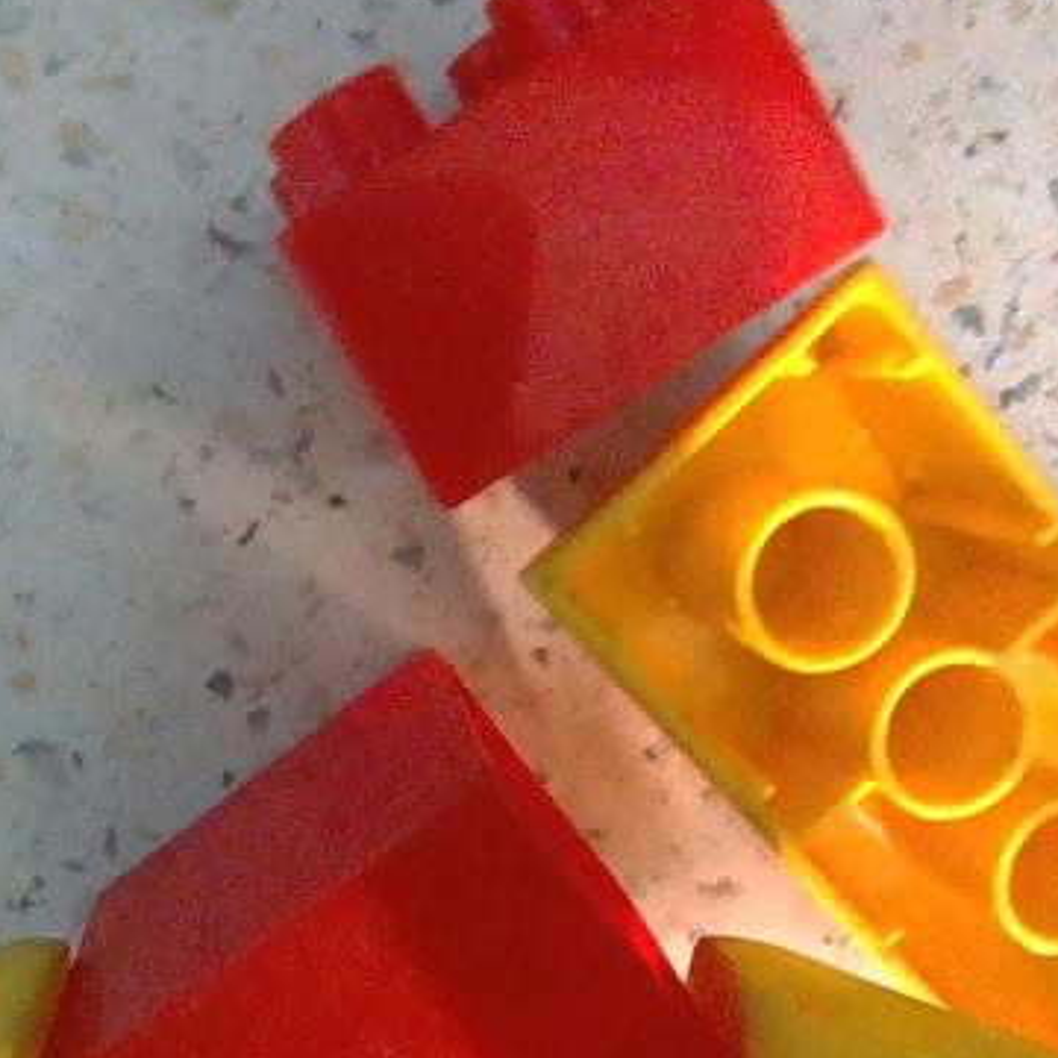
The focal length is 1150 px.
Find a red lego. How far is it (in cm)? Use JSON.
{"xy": [642, 174], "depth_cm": 6.5}
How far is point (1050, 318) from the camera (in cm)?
10.1
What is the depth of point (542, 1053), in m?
0.076
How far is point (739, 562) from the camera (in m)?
0.080
